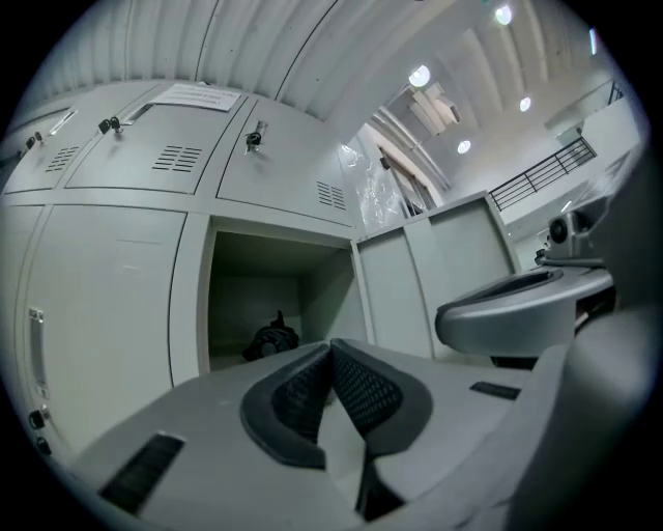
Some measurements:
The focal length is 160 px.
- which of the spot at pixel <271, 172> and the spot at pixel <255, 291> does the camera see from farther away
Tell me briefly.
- Looks like the spot at pixel <255, 291>.
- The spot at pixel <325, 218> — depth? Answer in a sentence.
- I'd say 278 mm.
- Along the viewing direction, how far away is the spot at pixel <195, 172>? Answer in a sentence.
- It's roughly 165 mm from the lens.
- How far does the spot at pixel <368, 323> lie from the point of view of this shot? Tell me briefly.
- Maybe 250 mm.
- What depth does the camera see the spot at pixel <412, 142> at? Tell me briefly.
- Approximately 3687 mm.
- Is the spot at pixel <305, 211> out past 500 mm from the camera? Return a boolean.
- false
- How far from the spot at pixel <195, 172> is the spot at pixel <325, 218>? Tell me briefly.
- 225 mm
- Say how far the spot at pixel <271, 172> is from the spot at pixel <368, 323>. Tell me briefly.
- Just about 310 mm.
